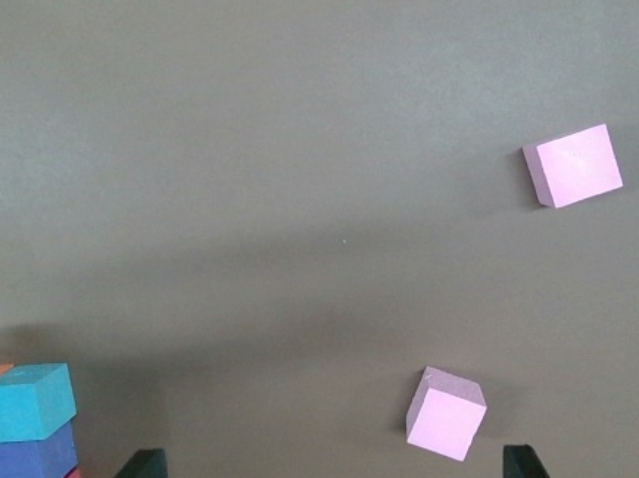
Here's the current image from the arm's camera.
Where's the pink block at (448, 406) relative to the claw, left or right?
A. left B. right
B. right
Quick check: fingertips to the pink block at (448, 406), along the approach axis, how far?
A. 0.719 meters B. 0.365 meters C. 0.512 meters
B. 0.365 meters
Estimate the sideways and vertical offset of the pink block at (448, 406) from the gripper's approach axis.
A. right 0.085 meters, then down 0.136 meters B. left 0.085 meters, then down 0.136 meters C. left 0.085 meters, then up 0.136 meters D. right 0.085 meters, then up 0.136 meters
A. right 0.085 meters, then down 0.136 meters
